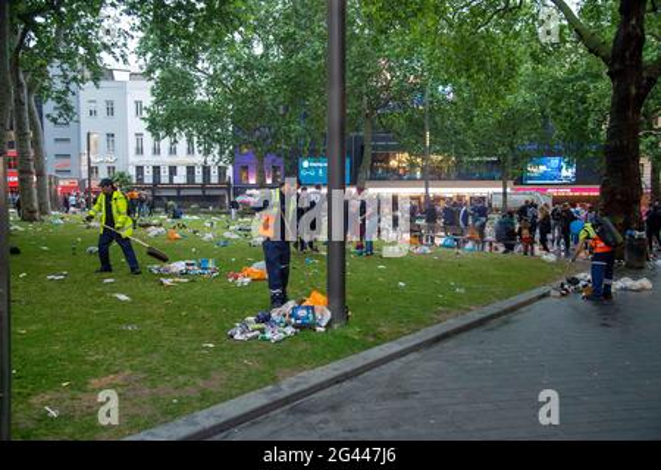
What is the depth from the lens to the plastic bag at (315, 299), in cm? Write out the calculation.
Opposite edges: (302, 302), (327, 304)
Physical size across the view: about 32.0 cm
Size in the image = sqrt((327 - 302)^2 + (304 - 302)^2) = 25 px
Focal length: about 610 px
Distance = focal length * physical size / size in the image = 610 * 32.0 / 25 = 780.8 cm
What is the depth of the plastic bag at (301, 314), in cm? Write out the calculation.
Opposite edges: (289, 316), (315, 316)
Physical size across the view: about 31.8 cm
Size in the image = 315 - 289 = 26 px
Distance = focal length * physical size / size in the image = 610 * 31.8 / 26 = 746.1 cm
